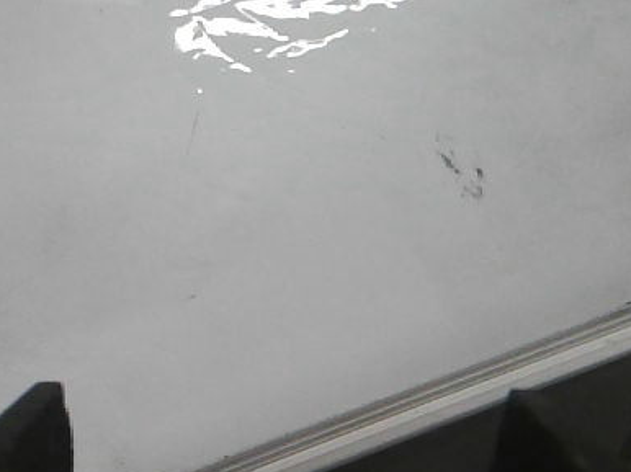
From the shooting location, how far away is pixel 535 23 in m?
0.30

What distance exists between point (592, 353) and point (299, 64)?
17.2cm

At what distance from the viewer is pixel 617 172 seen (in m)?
0.33

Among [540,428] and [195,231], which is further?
[195,231]

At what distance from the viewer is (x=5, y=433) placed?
0.308ft

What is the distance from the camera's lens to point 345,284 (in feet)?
1.02

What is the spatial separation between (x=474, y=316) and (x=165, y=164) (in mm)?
139

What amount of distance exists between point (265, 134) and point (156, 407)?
0.11 m

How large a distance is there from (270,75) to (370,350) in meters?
0.12

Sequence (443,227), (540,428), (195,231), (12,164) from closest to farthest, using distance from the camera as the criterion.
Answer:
(540,428)
(12,164)
(195,231)
(443,227)

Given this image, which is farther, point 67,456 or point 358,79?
point 358,79

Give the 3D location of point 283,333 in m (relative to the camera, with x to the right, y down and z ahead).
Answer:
(-0.012, 0.038, 0.310)

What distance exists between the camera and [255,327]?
0.31 meters

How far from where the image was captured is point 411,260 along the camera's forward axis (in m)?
0.32

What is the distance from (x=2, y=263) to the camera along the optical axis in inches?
10.84

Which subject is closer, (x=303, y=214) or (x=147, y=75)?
(x=147, y=75)

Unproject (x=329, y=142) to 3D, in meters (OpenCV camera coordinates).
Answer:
(0.005, -0.034, 0.295)

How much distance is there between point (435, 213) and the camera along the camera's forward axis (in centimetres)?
31.3

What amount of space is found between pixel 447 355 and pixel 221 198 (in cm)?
11.5

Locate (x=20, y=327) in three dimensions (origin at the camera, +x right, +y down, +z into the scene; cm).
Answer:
(-10.4, 3.2, 28.3)

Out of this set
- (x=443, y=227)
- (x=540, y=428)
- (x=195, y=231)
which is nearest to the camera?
(x=540, y=428)

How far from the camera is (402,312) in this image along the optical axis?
321mm
